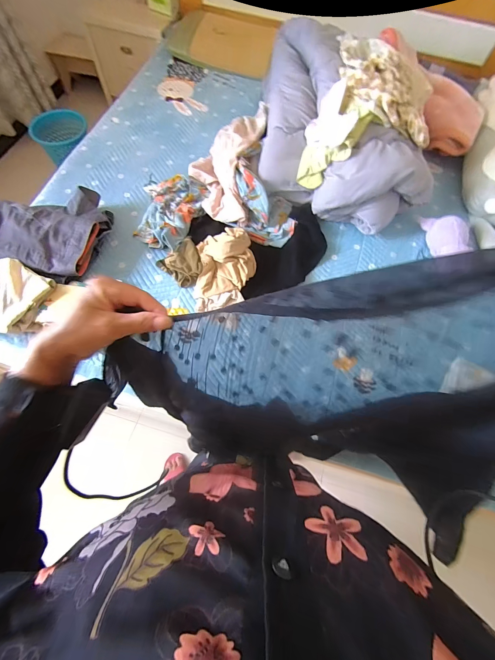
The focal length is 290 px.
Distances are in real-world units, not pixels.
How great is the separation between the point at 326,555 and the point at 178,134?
5.119 feet

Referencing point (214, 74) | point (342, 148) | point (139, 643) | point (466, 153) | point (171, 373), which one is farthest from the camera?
point (214, 74)

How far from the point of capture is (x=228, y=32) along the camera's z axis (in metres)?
1.537

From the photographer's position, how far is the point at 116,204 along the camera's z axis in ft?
3.644

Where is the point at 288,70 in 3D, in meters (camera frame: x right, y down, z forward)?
(0.155, -0.986, 1.093)

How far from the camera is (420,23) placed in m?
1.511

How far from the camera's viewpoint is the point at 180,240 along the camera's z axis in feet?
3.284

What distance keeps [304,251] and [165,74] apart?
126.2 centimetres

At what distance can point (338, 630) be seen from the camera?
0.484ft

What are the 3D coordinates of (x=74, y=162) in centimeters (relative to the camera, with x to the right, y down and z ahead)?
(-70.4, -67.9, 117.0)

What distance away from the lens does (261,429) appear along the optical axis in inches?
30.59

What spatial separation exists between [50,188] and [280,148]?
2.906ft

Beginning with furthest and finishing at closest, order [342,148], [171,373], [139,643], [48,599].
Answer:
[342,148]
[171,373]
[48,599]
[139,643]

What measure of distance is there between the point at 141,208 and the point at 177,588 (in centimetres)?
118.7

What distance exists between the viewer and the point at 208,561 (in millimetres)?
177

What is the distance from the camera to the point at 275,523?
0.204 metres

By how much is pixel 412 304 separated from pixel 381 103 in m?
0.983

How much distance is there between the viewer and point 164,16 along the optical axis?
167.5 cm

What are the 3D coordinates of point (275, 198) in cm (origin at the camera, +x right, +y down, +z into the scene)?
(10.5, -49.4, 108.7)

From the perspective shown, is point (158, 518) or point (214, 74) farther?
point (214, 74)

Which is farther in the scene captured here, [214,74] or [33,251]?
[214,74]

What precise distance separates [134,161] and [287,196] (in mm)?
666

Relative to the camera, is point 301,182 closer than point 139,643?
No
